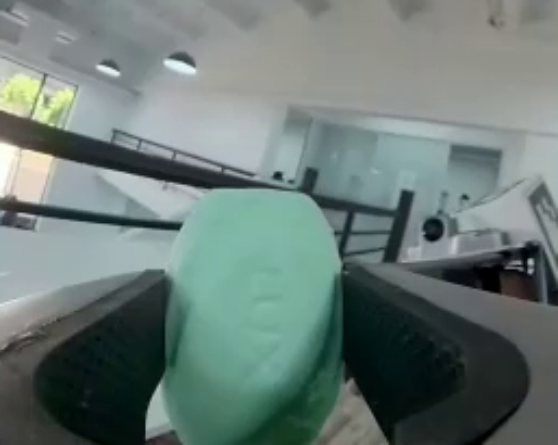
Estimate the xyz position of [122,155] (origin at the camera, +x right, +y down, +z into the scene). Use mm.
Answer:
(-484, -189, 942)

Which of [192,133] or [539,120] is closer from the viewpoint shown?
[539,120]

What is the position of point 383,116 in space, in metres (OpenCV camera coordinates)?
(1.421, -1.362, 4.172)

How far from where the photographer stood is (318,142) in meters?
6.610

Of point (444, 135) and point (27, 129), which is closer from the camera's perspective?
point (27, 129)

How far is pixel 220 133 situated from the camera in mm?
5797

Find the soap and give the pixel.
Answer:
(250,320)

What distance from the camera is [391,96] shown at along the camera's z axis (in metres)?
4.020

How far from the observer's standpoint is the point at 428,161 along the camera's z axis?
5.532m

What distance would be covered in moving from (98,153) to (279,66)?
475.1 centimetres

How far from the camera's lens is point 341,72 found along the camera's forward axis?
4.373 m

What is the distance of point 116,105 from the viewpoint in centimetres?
658.6

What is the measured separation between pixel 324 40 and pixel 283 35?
0.819m

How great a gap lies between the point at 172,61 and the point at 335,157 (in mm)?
3599

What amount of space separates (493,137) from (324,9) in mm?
3461

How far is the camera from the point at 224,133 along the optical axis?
574.6cm

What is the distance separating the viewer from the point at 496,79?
129.29 inches

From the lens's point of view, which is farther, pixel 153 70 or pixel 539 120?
pixel 153 70
